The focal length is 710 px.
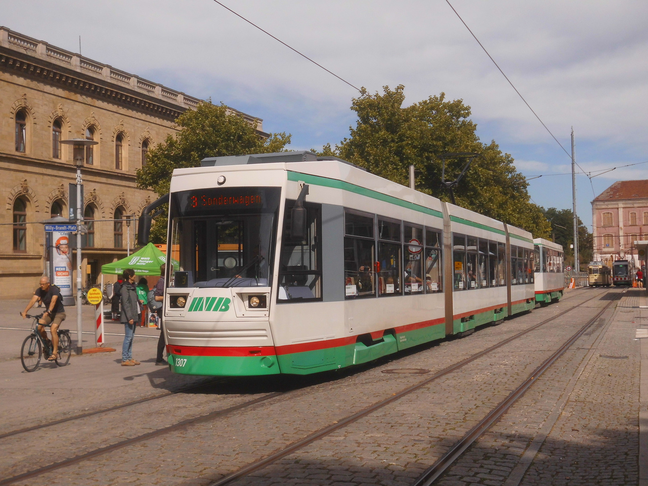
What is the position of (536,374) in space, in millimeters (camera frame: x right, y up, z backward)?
(3144, -1944, -10500)

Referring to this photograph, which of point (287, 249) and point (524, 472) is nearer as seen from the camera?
point (524, 472)

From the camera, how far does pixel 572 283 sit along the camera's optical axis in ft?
217

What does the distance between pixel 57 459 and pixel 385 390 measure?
4.52 m

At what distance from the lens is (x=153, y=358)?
14180mm

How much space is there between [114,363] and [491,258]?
10.6 m

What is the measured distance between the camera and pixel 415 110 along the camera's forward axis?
3794cm

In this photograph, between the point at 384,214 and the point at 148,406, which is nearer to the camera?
the point at 148,406

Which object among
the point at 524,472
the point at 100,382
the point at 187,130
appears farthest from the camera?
the point at 187,130

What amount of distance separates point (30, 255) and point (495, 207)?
2588cm

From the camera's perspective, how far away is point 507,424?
7.12m

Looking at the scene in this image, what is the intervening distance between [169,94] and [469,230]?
36.1m

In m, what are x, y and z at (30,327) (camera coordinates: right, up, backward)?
(-9.59, -2.76, -23.19)

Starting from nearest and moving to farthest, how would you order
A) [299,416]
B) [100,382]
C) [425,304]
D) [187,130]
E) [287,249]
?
[299,416], [287,249], [100,382], [425,304], [187,130]

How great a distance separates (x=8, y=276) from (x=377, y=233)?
3094 centimetres

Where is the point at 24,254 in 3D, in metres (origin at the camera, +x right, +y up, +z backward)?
(-16.10, -0.64, -38.16)

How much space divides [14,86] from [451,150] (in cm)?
2322

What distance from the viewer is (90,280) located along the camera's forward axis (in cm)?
4334

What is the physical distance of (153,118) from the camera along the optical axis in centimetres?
4750

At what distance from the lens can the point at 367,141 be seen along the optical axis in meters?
36.8

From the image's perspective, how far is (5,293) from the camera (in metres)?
36.5

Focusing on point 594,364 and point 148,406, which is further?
point 594,364

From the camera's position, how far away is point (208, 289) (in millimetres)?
8961
